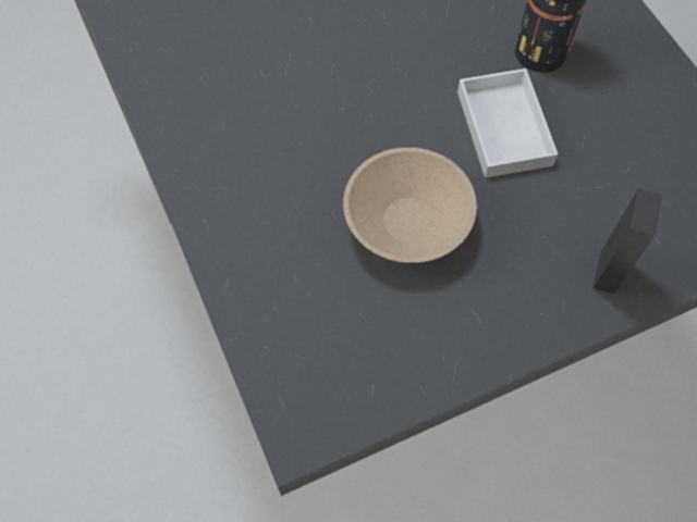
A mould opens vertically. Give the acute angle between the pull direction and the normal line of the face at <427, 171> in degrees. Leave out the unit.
45
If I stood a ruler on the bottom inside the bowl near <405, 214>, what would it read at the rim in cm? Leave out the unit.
3.0
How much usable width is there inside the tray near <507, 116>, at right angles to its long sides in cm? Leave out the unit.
6.1
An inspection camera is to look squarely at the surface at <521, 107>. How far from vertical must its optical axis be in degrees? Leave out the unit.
0
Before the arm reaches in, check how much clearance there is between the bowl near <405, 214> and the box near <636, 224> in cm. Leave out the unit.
11.3
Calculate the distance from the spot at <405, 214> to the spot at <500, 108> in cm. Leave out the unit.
15.2
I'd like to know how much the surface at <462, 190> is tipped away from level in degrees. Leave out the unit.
49
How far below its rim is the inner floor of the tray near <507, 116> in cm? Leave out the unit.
1.7
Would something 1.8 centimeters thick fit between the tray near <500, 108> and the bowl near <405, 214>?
Yes
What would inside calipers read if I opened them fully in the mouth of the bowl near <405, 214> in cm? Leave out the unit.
10.6
